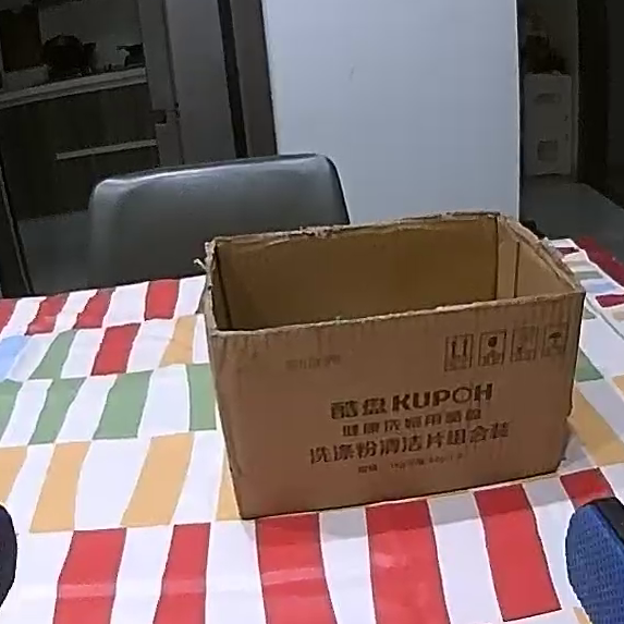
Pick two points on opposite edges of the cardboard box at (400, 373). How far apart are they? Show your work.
Physical size ≈ 20.7 cm
Edge pixels: (385, 224), (413, 495)
Apparent size = √((413 − 385)² + (495 − 224)²) = 272 px
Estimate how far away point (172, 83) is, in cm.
172.7
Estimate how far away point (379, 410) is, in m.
0.414
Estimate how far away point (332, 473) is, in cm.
43.8
